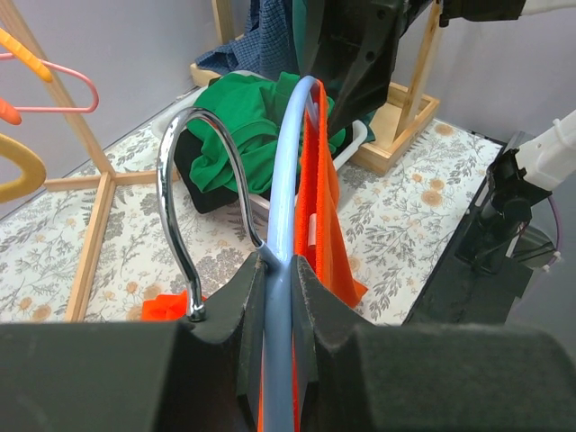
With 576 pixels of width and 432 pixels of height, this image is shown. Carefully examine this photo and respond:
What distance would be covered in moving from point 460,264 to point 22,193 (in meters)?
0.601

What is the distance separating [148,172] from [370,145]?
44.8 cm

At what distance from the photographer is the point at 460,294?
0.557 m

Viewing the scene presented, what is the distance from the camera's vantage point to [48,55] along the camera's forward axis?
0.637 meters

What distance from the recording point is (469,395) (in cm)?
2.9

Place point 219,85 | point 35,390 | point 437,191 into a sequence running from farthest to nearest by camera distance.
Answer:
point 437,191 → point 219,85 → point 35,390

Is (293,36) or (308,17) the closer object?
(308,17)

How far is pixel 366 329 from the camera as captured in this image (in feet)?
0.108

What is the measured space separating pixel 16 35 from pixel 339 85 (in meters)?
0.445

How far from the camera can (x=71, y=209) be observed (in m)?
0.690

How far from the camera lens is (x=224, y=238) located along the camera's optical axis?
637mm

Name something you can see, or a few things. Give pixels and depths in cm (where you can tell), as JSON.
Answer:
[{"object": "orange cloth", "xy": [319, 198], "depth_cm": 21.0}, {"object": "metal hook", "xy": [164, 171]}]

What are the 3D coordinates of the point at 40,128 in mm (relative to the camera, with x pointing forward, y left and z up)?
(682, 471, 178)

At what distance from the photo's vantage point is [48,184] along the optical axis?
2.326 ft

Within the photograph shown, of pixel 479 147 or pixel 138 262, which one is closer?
pixel 138 262

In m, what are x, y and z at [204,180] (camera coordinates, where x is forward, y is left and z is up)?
(0.564, 0.122, 0.062)

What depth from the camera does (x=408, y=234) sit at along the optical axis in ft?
2.064

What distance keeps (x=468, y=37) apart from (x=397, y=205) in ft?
1.248
